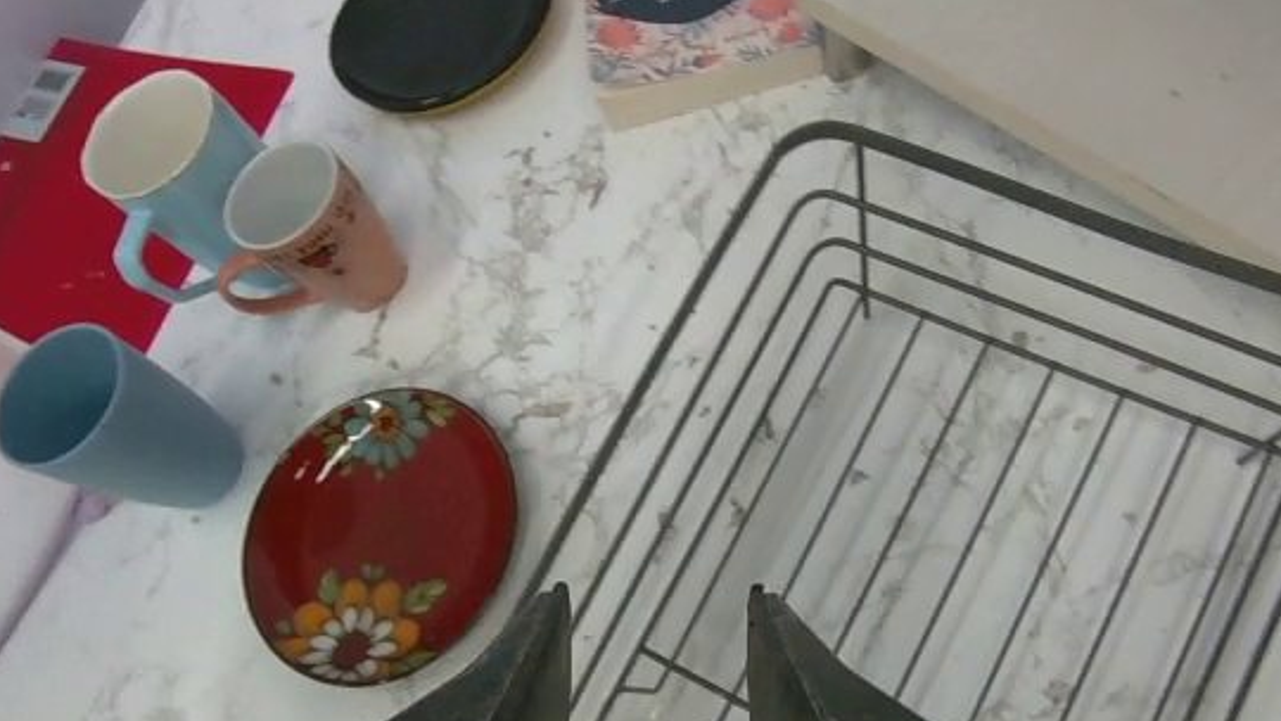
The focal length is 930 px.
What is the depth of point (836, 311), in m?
0.469
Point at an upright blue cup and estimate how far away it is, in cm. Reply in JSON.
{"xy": [153, 164], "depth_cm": 49.0}
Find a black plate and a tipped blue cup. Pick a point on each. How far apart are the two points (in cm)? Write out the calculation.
Black plate: pixel (442, 13), depth ≈ 59.6 cm
Tipped blue cup: pixel (115, 418), depth ≈ 43.9 cm
Gap in the image plane ≈ 29.8 cm
Depth gap = 59.6 − 43.9 = 15.7 cm
Total distance = √(gap in the image plane² + depth gap²) = √(29.8² + 15.7²) = 33.7 cm
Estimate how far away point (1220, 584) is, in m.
0.380
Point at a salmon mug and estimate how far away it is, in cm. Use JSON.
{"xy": [309, 226], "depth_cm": 46.4}
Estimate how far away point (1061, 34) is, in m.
0.413
